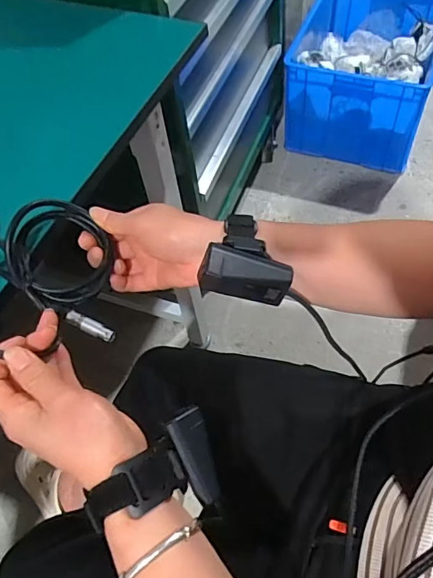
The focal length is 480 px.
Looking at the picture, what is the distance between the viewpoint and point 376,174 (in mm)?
1498

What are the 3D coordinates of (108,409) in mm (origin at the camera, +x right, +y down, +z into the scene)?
(-73, 85, 339)

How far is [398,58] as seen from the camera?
5.058 feet

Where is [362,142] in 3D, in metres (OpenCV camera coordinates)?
(0.458, -0.447, 1.441)

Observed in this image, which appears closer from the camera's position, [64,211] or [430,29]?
[64,211]

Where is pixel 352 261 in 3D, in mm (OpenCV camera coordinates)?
(113, -22, 383)

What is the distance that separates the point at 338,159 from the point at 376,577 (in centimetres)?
139.9

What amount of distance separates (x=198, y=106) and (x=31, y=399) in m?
0.721

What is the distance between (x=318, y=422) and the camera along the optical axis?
49.0cm

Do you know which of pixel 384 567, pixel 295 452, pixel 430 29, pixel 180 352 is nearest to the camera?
pixel 384 567

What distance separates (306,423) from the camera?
19.43 inches

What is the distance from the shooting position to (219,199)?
56.46 inches

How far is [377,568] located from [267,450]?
0.607 feet

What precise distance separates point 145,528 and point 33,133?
1.807ft

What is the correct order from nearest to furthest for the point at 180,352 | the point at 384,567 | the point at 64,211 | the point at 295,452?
1. the point at 384,567
2. the point at 64,211
3. the point at 295,452
4. the point at 180,352

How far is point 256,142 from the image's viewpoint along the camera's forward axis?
144.1 centimetres

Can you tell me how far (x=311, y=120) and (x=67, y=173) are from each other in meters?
0.974

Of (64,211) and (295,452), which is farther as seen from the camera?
(295,452)

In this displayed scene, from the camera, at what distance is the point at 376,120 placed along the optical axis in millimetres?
1363

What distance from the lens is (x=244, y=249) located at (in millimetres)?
369

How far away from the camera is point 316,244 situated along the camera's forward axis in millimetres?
392

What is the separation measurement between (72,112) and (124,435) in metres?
0.488
